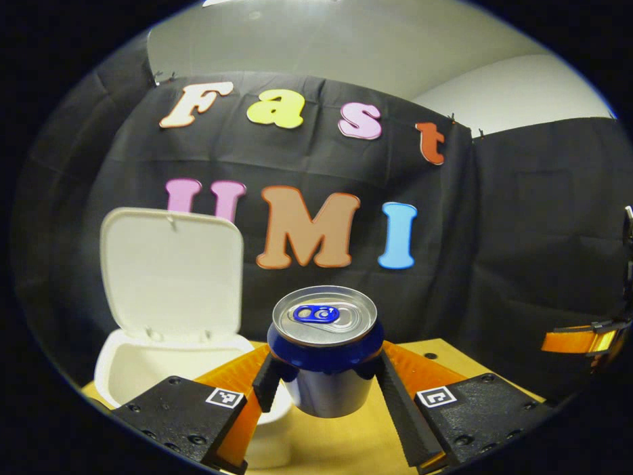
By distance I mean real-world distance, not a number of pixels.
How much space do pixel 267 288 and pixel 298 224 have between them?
257mm

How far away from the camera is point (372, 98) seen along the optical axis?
0.775m

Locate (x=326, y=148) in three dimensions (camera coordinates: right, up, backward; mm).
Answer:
(33, 364, -716)

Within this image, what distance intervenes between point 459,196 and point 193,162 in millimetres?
1027

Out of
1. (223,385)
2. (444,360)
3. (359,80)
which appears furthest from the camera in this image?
(359,80)

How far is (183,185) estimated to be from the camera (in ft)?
1.987

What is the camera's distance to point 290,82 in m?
0.711

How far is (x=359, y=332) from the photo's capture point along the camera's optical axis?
0.092m

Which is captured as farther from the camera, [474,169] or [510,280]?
[474,169]

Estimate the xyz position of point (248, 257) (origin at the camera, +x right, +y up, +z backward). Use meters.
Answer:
(-0.216, -0.070, -0.656)

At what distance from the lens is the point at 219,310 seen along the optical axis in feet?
0.784

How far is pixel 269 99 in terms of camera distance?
2.244 feet

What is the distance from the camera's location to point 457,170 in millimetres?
744

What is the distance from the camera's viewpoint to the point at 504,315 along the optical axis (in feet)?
1.887

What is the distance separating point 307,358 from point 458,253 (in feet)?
2.764

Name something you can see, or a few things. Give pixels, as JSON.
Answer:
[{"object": "white bin", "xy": [168, 363]}]

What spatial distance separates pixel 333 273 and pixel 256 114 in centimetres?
72.7

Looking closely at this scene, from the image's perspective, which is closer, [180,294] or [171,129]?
[180,294]
